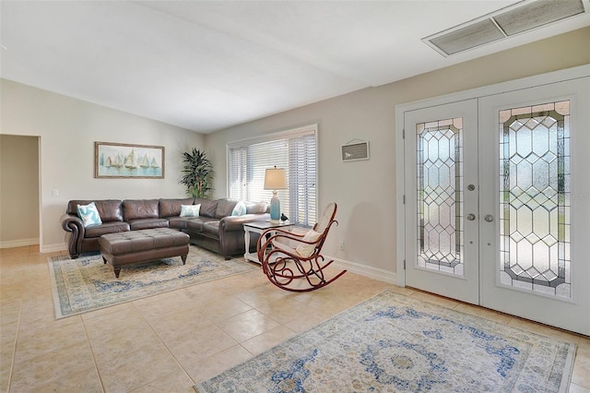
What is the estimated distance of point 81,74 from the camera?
14.7ft

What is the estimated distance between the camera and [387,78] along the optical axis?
345 cm

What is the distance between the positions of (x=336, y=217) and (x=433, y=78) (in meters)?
2.09

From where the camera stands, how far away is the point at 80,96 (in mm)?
5559

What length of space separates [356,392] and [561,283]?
6.65 ft

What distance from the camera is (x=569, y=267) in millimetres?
2424

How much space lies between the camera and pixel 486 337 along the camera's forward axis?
235cm

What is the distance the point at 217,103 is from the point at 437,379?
4.79 metres

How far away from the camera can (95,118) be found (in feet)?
19.5

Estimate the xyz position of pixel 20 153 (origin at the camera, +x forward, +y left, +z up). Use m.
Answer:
(5.93, 5.44, 0.85)

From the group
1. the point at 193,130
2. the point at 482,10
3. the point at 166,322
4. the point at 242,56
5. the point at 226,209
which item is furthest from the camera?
the point at 193,130

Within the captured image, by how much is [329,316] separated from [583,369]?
68.8 inches

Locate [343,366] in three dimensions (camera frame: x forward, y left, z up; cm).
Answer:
(199, -32, -113)

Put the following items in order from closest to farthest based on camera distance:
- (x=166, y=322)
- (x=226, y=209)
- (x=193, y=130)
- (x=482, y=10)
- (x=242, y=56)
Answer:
1. (x=482, y=10)
2. (x=166, y=322)
3. (x=242, y=56)
4. (x=226, y=209)
5. (x=193, y=130)

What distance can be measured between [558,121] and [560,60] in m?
0.50

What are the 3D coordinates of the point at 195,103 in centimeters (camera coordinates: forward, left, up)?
(527, 175, 163)

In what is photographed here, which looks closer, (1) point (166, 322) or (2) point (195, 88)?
(1) point (166, 322)

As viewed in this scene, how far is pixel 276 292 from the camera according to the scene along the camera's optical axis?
333 centimetres

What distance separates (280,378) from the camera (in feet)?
6.12

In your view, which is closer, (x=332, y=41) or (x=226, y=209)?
(x=332, y=41)

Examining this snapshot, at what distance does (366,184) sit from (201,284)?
2.41 meters

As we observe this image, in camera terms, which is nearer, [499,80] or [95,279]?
[499,80]

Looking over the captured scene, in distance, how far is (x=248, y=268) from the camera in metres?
4.27
